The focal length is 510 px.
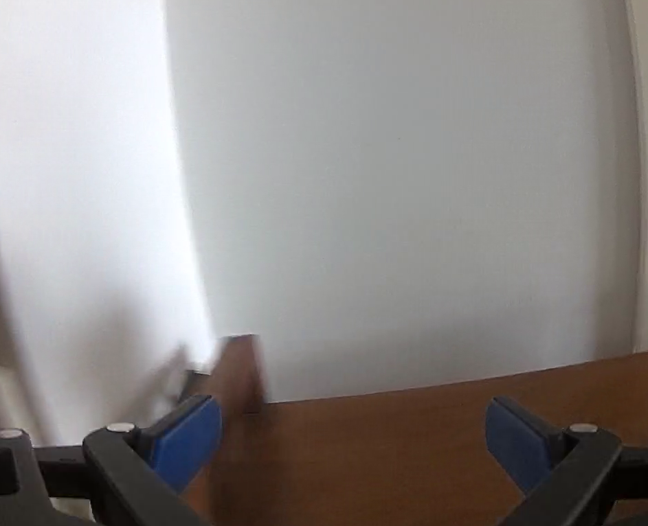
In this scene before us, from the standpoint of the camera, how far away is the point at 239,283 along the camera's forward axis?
629 mm

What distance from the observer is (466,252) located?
616mm

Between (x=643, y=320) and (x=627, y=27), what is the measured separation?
41.2 cm

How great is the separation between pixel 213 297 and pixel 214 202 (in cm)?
12.0

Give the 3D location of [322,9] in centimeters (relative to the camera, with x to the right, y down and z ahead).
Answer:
(-0.6, -28.9, 53.5)

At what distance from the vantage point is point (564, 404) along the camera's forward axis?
1.635 ft

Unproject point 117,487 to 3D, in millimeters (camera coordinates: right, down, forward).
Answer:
(-35, 37, 76)

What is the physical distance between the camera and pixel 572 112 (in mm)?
566

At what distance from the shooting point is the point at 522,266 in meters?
0.62

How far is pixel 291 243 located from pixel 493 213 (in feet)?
0.81

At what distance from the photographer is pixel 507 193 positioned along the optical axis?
596 mm

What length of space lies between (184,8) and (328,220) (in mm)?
310

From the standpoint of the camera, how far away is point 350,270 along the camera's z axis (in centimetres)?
62.3

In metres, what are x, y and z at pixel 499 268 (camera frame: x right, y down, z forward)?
(0.221, 0.007, 0.622)

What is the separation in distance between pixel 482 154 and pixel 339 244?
0.668 feet

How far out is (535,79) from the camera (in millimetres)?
557

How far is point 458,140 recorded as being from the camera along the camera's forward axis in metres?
0.58

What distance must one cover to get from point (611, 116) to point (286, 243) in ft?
1.46
